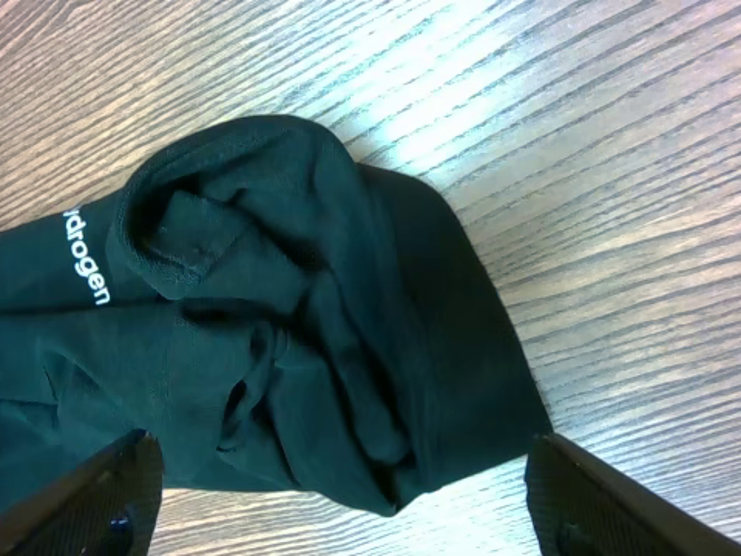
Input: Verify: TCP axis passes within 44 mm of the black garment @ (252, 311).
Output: nope
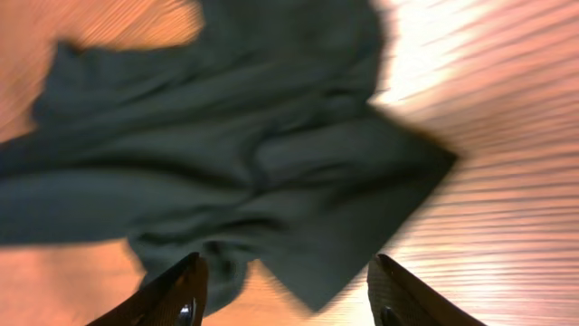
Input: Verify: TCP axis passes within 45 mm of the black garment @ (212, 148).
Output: nope
